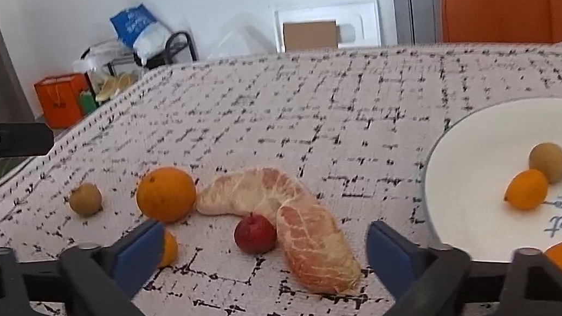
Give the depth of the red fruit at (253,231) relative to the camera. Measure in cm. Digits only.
23
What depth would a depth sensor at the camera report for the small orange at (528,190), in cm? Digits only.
20
